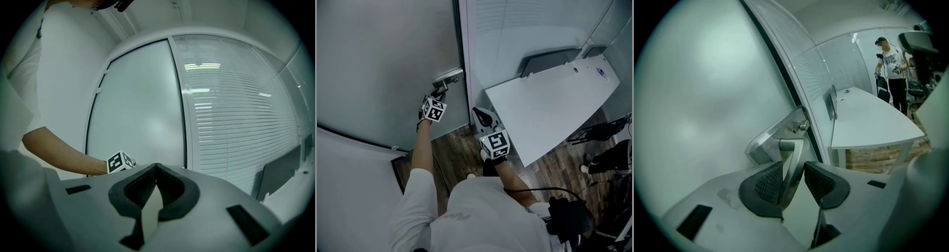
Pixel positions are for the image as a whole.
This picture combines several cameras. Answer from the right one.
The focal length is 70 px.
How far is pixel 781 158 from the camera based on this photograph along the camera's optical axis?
120mm

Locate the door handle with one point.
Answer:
[797,167]

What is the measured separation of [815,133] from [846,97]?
1363 mm

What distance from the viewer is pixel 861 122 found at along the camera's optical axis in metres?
0.453

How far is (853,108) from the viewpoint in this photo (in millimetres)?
677

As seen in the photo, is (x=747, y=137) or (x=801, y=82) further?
(x=801, y=82)

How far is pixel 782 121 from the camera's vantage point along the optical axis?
148 mm

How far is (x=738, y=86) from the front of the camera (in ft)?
0.323

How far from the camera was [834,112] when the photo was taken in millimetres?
576

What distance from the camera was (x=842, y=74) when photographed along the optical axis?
178.1 cm

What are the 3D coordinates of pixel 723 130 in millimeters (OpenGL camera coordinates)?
(-94, -7, -79)

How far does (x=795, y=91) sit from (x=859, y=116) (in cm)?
66.1

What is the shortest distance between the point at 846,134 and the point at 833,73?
2446 mm

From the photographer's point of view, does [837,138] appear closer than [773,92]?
No

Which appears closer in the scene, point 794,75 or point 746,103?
point 746,103

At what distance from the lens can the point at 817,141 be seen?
0.259 metres

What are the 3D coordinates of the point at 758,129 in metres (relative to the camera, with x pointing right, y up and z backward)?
(-0.059, -0.007, -0.123)

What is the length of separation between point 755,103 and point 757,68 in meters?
0.085

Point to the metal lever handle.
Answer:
(789, 146)
